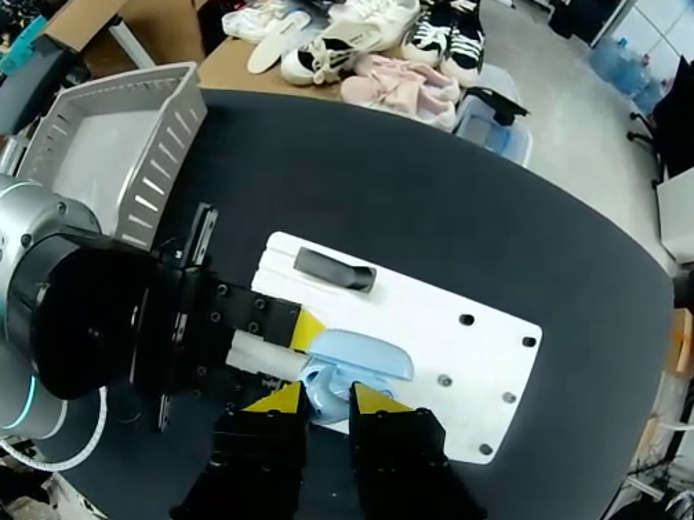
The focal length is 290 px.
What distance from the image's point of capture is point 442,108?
49.5 centimetres

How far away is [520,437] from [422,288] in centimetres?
21.8

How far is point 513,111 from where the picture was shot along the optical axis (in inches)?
36.75

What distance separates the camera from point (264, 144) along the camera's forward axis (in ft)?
0.981

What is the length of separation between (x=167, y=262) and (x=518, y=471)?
40.3cm

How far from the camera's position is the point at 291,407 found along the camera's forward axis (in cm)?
8.6

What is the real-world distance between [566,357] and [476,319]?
0.480 ft

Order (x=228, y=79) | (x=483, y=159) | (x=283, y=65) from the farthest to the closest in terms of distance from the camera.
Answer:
1. (x=228, y=79)
2. (x=283, y=65)
3. (x=483, y=159)

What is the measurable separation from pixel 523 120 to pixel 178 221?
4.572ft

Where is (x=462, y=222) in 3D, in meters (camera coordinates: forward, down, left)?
(0.283, -0.039, -0.120)

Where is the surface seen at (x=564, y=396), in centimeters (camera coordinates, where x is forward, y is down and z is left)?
(24.9, 15.8, -26.7)

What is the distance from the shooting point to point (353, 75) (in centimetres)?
59.2

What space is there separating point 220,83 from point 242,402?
0.756 meters

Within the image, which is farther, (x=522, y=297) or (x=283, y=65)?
(x=283, y=65)

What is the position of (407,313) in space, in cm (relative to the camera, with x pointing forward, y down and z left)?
(25.7, 4.8, -5.5)

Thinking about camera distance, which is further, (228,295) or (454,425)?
(454,425)

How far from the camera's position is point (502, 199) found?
0.288 m

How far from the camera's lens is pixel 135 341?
0.382 feet

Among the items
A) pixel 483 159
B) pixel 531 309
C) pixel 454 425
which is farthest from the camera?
pixel 483 159

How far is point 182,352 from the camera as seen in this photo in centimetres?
13.0

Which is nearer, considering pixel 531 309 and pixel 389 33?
pixel 531 309

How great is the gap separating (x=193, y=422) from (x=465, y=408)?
28.2 cm

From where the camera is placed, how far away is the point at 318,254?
0.797 feet
